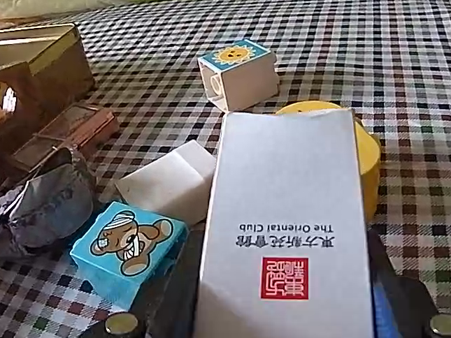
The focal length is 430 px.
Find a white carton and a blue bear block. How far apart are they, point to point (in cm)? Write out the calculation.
White carton: at (284, 295), depth ≈ 9.2 cm
Blue bear block: at (129, 244), depth ≈ 14.8 cm
Offset across the image ≈ 5.7 cm
Depth offset = 14.8 − 9.2 = 5.6 cm
Total distance = √(offset across the image² + depth offset²) = √(5.7² + 5.6²) = 8.0 cm
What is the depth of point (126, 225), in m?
0.156
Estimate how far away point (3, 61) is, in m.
0.363
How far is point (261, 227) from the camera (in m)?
0.104
